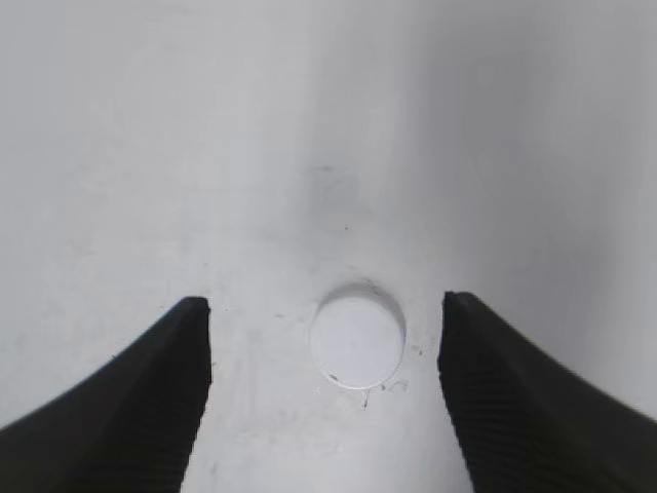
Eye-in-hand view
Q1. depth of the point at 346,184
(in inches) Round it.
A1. 8

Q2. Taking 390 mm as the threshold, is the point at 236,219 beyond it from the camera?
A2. no

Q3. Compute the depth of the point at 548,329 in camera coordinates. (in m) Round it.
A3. 0.20

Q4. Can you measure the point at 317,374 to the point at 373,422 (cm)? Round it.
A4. 3

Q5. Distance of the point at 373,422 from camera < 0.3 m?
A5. yes

